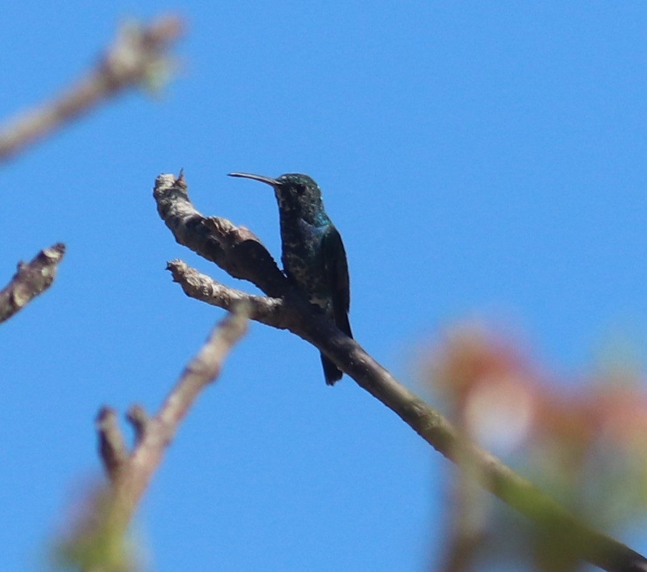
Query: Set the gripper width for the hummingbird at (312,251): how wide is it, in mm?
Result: Something like 24 millimetres.
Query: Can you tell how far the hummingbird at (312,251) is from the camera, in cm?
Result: Looks like 59.9 centimetres.
